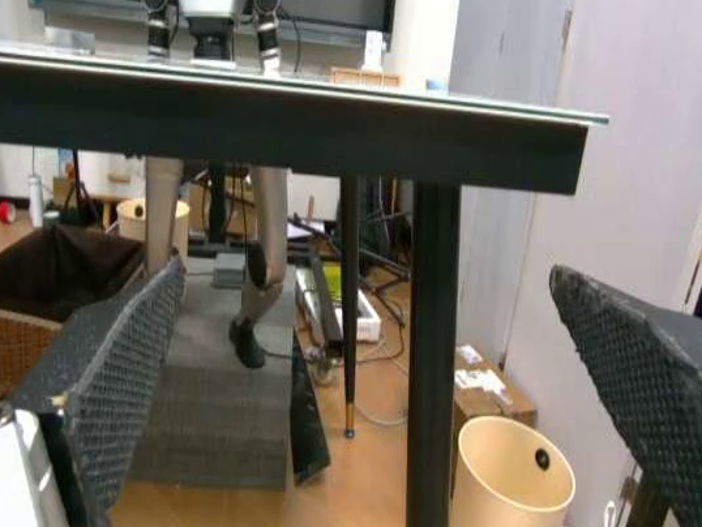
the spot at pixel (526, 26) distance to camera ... 49.4 in.
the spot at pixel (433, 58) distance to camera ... 101.0 in.
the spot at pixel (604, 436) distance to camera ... 37.2 in.
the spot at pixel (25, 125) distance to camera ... 10.8 in.
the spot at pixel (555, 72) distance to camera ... 43.1 in.
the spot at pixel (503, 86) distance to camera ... 54.6 in.
